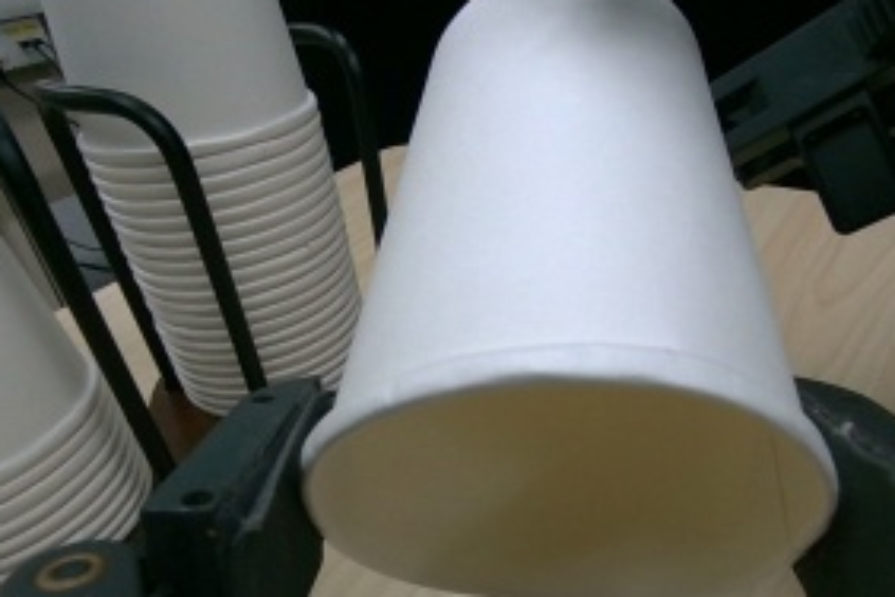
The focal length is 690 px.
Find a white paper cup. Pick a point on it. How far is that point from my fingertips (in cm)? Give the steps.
Where the fingertips would meet: at (550, 417), depth ~ 11.4 cm
White paper cup: at (192, 49), depth ~ 18.7 cm
Ahead = object depth - fingertip depth = 18.7 - 11.4 = 7.3 cm
Right of the fingertips ~ -9.2 cm
Down from the fingertips ~ -9.6 cm
Distance = sqrt(ahead**2 + right**2 + down**2) = sqrt(7.3**2 + (-9.2)**2 + (-9.6)**2) = 15.2 cm
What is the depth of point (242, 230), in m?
0.211
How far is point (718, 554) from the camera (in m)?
0.082
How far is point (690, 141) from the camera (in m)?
0.086
